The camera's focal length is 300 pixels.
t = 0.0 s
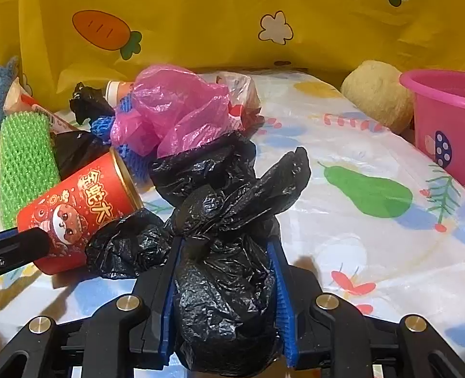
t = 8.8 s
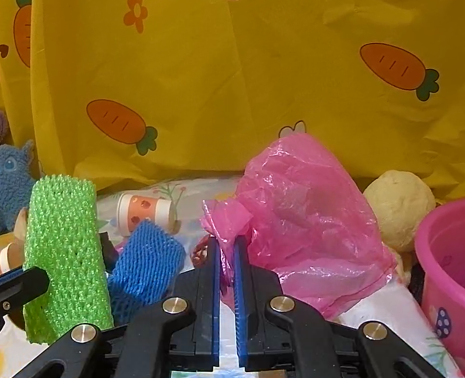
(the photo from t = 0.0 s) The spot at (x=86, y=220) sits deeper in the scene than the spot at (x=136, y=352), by 4 inches.
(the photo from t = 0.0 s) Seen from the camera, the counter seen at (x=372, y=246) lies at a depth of 7 inches.
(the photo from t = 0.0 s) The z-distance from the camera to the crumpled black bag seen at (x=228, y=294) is 3 inches.
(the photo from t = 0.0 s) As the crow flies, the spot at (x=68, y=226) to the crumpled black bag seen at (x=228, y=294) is 5 inches.
